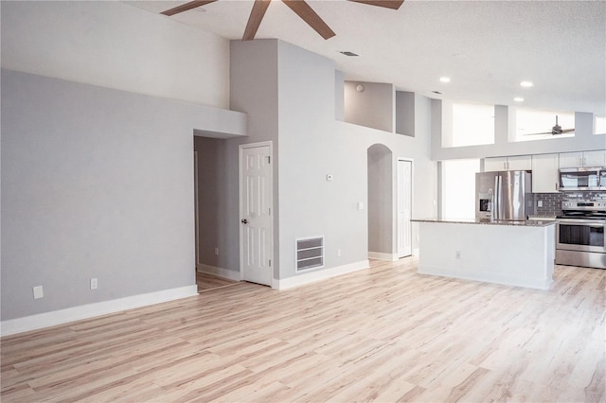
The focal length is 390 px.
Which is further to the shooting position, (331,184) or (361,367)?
(331,184)

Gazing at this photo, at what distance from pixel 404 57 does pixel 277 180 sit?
2.48 metres

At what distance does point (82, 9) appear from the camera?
4379 mm

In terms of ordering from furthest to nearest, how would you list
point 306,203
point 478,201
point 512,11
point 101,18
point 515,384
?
1. point 478,201
2. point 306,203
3. point 101,18
4. point 512,11
5. point 515,384

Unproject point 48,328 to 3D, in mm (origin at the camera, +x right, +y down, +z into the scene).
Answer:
(-2572, 1288, 3934)

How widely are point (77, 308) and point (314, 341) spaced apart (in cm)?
263

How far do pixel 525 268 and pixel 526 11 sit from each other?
3561 millimetres

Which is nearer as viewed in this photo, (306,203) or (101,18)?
(101,18)

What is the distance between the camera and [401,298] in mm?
5027

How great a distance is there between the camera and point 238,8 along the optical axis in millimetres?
4535

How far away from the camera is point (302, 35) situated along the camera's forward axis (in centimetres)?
527

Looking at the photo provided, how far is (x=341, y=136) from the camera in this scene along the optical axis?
21.7ft

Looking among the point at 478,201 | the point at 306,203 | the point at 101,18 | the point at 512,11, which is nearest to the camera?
the point at 512,11

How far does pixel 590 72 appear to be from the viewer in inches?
194

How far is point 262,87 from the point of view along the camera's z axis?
18.5ft

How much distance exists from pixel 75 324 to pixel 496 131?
8259mm

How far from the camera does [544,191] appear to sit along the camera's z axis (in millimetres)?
7648

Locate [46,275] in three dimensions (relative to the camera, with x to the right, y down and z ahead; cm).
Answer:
(-263, 76, 399)

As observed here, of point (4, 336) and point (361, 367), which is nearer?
point (361, 367)

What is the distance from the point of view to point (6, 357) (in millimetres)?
3232

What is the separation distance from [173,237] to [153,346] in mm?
1846

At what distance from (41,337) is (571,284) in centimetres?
677

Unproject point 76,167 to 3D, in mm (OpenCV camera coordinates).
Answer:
(-2449, -363, 4199)
